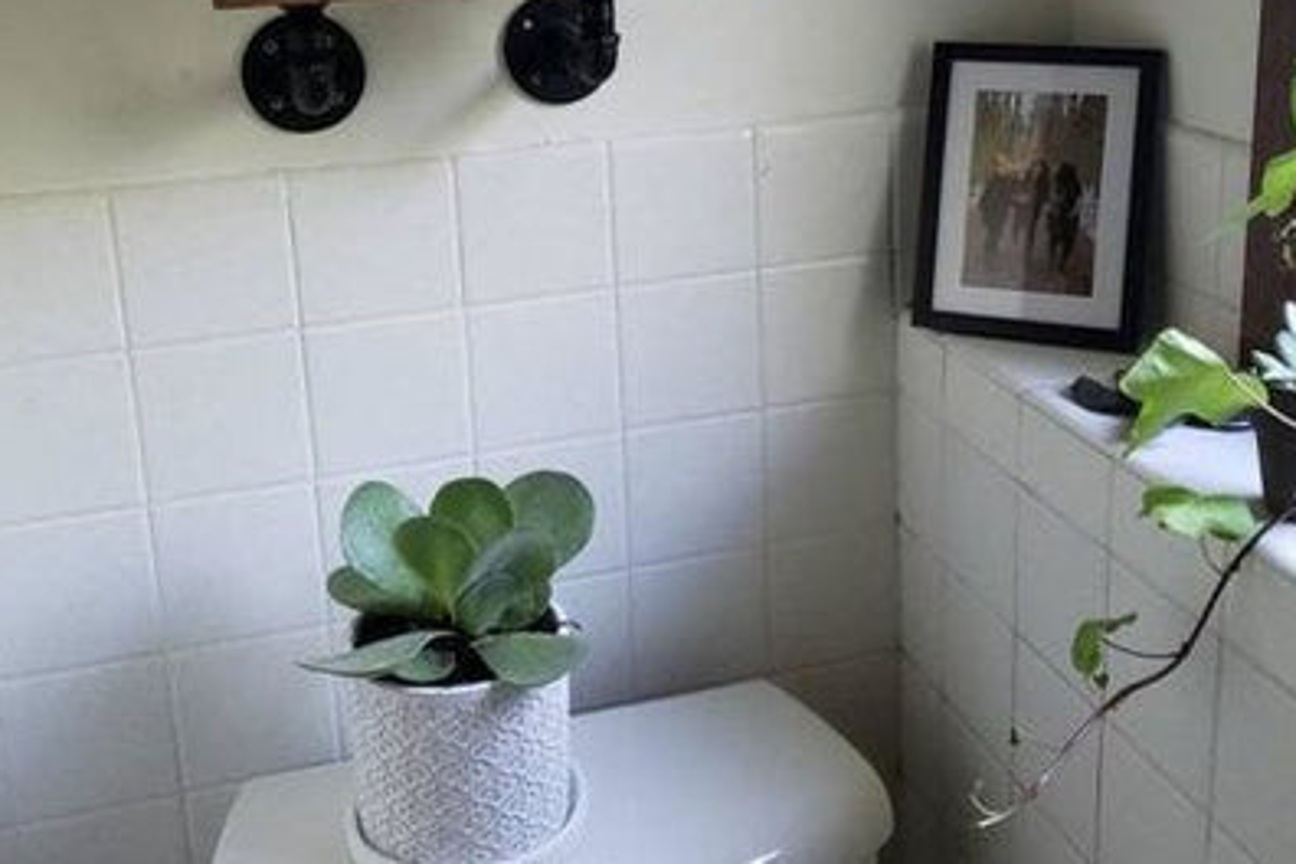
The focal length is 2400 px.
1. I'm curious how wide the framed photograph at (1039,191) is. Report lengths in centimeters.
About 15.1 cm.
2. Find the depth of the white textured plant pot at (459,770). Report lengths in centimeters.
It's about 141.3 cm away.
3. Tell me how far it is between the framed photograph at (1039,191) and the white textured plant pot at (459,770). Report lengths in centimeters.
53.3 cm
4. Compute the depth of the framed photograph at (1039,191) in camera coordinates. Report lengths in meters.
1.597 m from the camera.
